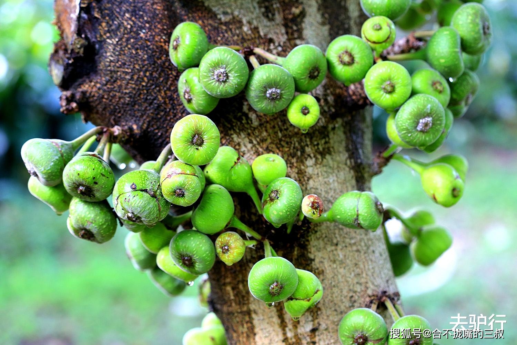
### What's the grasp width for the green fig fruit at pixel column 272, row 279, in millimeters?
The green fig fruit at pixel column 272, row 279: about 30mm.

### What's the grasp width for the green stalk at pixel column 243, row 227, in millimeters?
The green stalk at pixel column 243, row 227: about 5mm.

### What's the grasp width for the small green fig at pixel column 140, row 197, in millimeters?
The small green fig at pixel column 140, row 197: about 35mm.

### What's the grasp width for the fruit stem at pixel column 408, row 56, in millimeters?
The fruit stem at pixel column 408, row 56: about 5mm.

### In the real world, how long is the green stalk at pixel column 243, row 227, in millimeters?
I'd put the green stalk at pixel column 243, row 227 at 23mm.

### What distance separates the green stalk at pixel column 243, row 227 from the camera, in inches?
About 18.1in.

